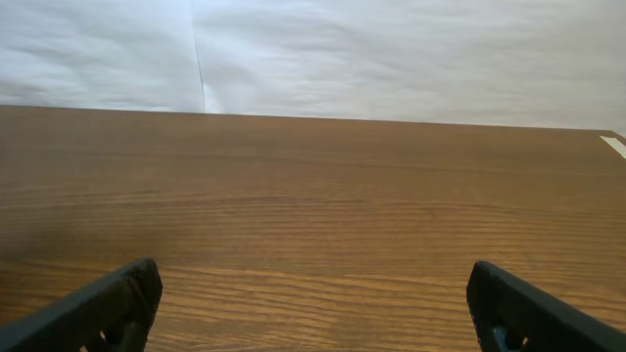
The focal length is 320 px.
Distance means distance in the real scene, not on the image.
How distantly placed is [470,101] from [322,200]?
1.254 ft

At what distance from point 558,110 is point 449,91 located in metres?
0.215

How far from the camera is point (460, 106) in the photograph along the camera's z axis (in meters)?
0.602

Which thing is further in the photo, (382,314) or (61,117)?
(61,117)

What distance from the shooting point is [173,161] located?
478mm

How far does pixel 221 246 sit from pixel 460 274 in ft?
0.803

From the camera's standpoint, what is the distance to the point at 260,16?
0.533m

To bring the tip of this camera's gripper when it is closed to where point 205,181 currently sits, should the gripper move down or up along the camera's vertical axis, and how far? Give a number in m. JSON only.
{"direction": "up", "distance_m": 0.028}

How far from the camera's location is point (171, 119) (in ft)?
1.984

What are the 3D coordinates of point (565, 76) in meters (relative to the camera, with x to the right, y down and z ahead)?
(0.450, -0.182, 0.562)

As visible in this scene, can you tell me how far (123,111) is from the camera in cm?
62.9

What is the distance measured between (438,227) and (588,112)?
47.4cm

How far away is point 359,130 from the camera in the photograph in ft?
1.921

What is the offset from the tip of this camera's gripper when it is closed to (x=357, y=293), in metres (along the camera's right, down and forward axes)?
(0.042, 0.074, 0.194)

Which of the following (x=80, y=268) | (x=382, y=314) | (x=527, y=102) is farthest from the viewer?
(x=527, y=102)

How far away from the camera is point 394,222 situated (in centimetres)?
37.8

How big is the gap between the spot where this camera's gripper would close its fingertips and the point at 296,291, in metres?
0.208

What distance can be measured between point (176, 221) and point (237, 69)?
330 mm

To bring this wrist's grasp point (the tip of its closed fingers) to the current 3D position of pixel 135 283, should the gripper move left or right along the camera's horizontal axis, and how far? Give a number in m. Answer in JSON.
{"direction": "left", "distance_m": 0.047}

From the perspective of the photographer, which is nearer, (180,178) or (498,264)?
(498,264)

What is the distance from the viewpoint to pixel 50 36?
1.868 ft

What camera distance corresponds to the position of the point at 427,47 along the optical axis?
546mm

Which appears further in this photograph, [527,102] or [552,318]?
[527,102]

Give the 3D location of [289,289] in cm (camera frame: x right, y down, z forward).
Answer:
(-2.1, 10.2, 29.6)

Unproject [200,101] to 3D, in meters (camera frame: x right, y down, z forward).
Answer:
(-0.217, -0.153, 0.623)

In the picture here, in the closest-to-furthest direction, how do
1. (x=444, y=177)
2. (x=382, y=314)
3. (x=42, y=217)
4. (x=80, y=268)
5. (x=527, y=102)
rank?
(x=382, y=314) < (x=80, y=268) < (x=42, y=217) < (x=444, y=177) < (x=527, y=102)

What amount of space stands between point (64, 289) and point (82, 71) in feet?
1.593
